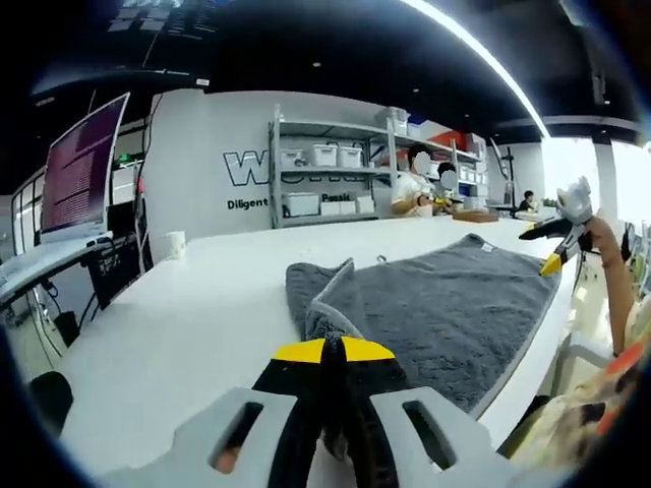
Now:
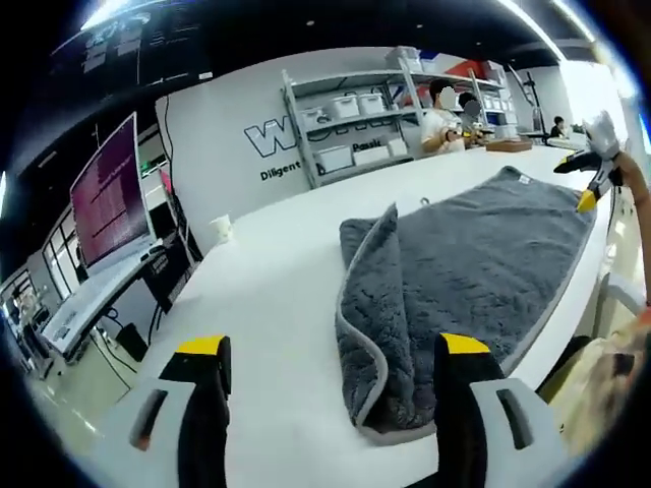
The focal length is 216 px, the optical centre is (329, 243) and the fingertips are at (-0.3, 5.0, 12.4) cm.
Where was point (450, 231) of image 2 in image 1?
[403, 290]
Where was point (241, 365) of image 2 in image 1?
[165, 384]
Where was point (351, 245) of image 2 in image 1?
[296, 288]
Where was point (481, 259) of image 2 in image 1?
[434, 321]
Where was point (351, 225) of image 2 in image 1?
[299, 268]
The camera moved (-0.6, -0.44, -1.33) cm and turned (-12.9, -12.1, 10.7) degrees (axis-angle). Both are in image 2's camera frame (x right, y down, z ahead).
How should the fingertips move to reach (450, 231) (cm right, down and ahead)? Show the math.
In image 1: (403, 290)
Lens distortion: too large to triangulate
Depth by eye ≈ 29.9 cm
Right of the camera ≈ 18.8 cm
Down from the camera ≈ -1.9 cm
From the fingertips = (right, down, depth) − fingertips = (18.8, -1.9, 29.9) − (-0.3, 5.0, 12.4) = (19.1, -6.9, 17.5) cm
Is that point where the fingertips would close? no
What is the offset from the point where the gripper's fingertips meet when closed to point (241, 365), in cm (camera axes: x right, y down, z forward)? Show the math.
In image 1: (165, 384)
Lens distortion: too large to triangulate
Depth by eye ≈ 18.1 cm
Right of the camera ≈ -8.9 cm
Down from the camera ≈ 12.4 cm
From the fingertips = (right, down, depth) − fingertips = (-8.9, 12.4, 18.1) − (-0.3, 5.0, 12.4) = (-8.6, 7.4, 5.7) cm
Is that point where the fingertips would close? no
